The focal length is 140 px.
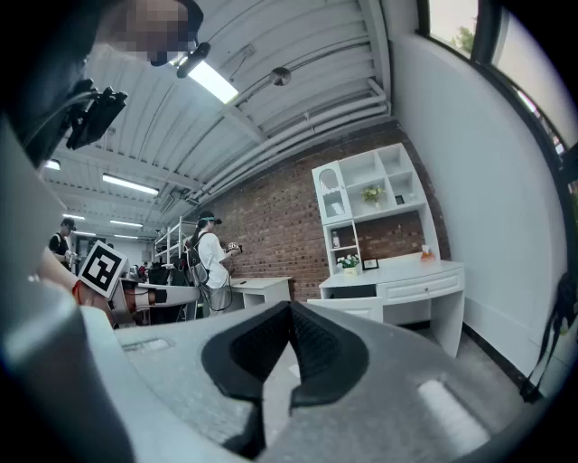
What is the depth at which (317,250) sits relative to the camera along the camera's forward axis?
1665 mm

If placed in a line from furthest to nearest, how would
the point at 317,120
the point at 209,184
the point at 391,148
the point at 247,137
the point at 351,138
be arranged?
the point at 209,184, the point at 247,137, the point at 351,138, the point at 317,120, the point at 391,148

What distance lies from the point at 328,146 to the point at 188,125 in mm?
2109

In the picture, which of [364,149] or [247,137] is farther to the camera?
[247,137]

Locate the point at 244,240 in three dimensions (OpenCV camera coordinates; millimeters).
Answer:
(-787, 129, 2286)

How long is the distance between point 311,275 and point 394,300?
1.07m

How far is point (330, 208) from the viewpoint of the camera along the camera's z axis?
131.2cm

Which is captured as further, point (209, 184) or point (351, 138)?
point (209, 184)

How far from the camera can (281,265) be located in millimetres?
1884

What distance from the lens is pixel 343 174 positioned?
1.46 m

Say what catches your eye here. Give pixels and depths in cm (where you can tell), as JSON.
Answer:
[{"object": "desk", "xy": [411, 272], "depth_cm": 74.6}, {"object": "open drawer", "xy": [348, 308]}]

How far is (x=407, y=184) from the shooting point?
44.38 inches

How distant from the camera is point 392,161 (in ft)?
4.05

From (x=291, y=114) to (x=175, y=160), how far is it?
2.25 meters

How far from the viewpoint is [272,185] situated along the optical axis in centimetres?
213.2

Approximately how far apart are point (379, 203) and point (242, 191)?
226.6 cm

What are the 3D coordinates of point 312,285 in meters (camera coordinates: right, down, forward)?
(0.291, 0.662, 1.638)

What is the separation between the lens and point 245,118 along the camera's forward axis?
150.9 cm
